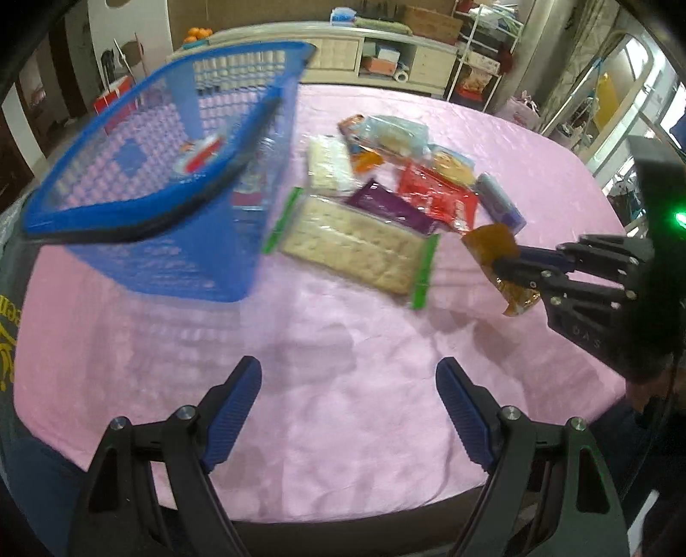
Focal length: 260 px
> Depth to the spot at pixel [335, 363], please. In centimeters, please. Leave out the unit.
16.5
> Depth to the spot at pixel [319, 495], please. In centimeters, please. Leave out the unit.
12.7
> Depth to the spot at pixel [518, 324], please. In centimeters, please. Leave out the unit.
19.5
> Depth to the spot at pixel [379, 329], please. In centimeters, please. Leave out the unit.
17.8
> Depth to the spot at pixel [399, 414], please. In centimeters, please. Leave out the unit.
15.4
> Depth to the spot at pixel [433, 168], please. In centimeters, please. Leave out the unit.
26.0
